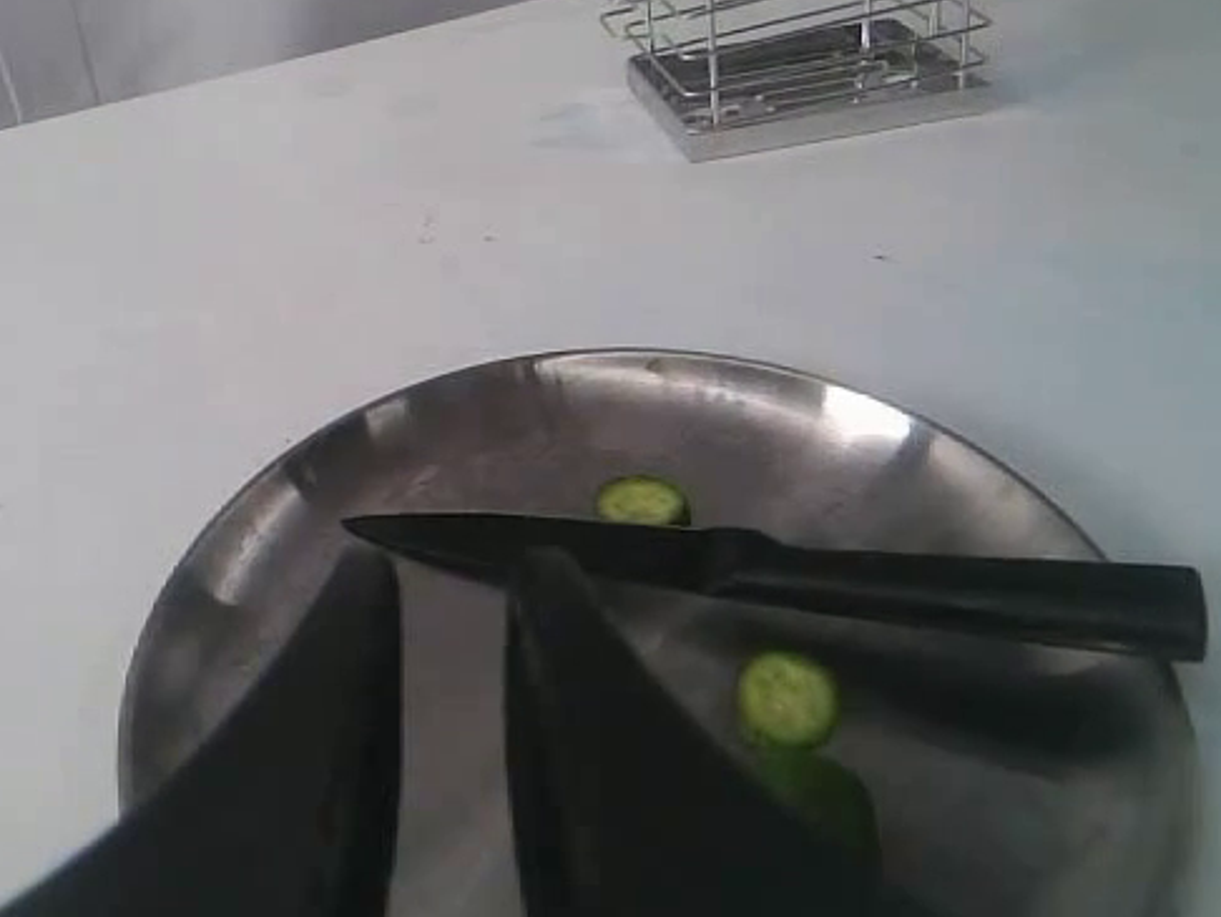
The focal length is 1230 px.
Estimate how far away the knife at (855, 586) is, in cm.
30.8
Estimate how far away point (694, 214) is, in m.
0.54
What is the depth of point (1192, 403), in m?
0.39
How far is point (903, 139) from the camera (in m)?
0.59
